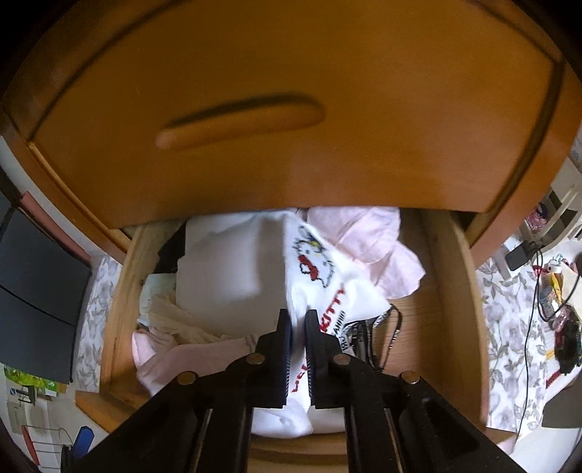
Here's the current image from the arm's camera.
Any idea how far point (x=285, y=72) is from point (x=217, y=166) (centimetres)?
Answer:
Around 7 centimetres
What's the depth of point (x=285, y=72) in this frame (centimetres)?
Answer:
Around 7 centimetres
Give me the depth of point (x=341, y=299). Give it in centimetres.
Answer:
Around 17 centimetres
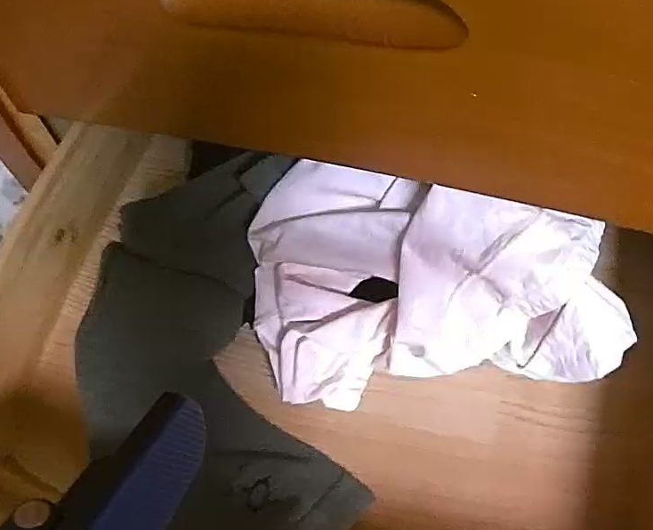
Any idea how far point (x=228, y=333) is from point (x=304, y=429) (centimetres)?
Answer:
Around 6 centimetres
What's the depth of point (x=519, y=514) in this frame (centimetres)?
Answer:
Around 23 centimetres
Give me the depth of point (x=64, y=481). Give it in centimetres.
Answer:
Around 26 centimetres
